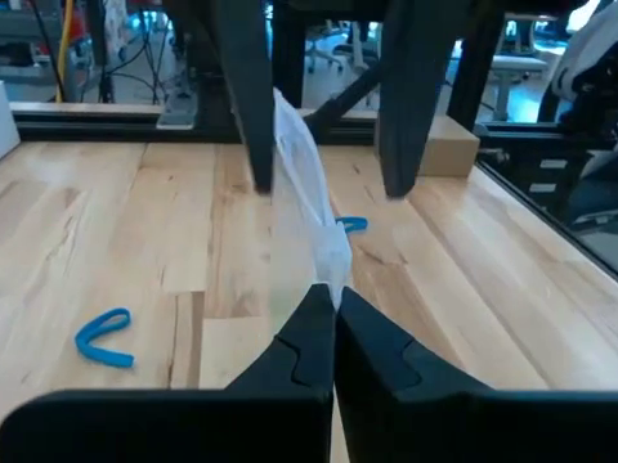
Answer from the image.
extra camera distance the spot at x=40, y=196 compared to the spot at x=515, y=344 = 12.0 cm
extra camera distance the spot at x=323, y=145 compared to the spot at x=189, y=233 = 22.2 cm
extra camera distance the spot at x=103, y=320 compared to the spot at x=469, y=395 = 24.4 cm
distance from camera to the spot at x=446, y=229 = 43.9 cm
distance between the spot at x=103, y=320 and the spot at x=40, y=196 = 22.3 cm
